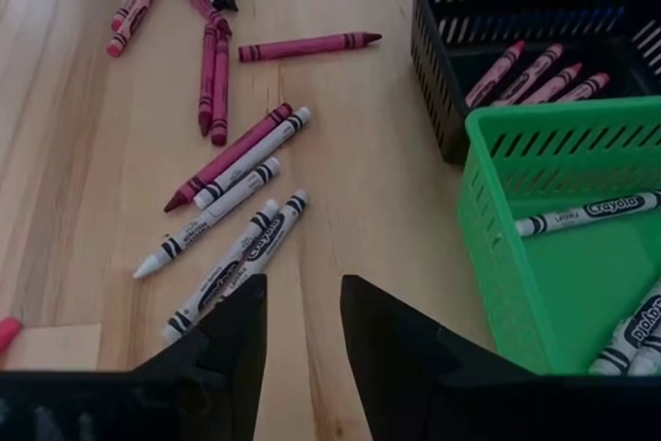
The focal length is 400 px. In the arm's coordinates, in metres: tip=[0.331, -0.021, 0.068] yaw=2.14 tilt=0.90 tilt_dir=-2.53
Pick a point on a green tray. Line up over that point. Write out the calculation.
Green tray: at (576, 235)
Where the gripper would land: (305, 359)
Offset right in the picture ≈ 0.132 m
Offset up in the picture ≈ 0.054 m
Picture right, in the arm's axes = (cos(yaw), sin(yaw)) = (cos(2.14), sin(2.14)) = (-0.539, 0.842)
Picture up, in the arm's axes = (-sin(yaw), cos(yaw)) = (-0.842, -0.539)
Move = offset right · picture right + offset up · picture up = 0.132 · (-0.539, 0.842) + 0.054 · (-0.842, -0.539) = (-0.117, 0.082) m
Goal = tip + move = (0.331, -0.021) + (-0.117, 0.082) = (0.214, 0.061) m
Length of the move = √((-0.117)² + 0.082²) = 0.143 m
Already lined up (within 0.02 m)? 0.143 ≥ 0.02, so no
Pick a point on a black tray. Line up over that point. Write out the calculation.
Black tray: at (516, 62)
Where the gripper would land: (305, 359)
Offset right in the picture ≈ 0.134 m
Offset up in the picture ≈ 0.167 m
Picture right, in the arm's axes = (cos(yaw), sin(yaw)) = (cos(2.14), sin(2.14)) = (-0.539, 0.842)
Picture up, in the arm's axes = (-sin(yaw), cos(yaw)) = (-0.842, -0.539)
Move = offset right · picture right + offset up · picture up = 0.134 · (-0.539, 0.842) + 0.167 · (-0.842, -0.539) = (-0.213, 0.023) m
Goal = tip + move = (0.331, -0.021) + (-0.213, 0.023) = (0.118, 0.002) m
Length of the move = √((-0.213)² + 0.023²) = 0.214 m
Already lined up (within 0.02 m)? 0.214 ≥ 0.02, so no
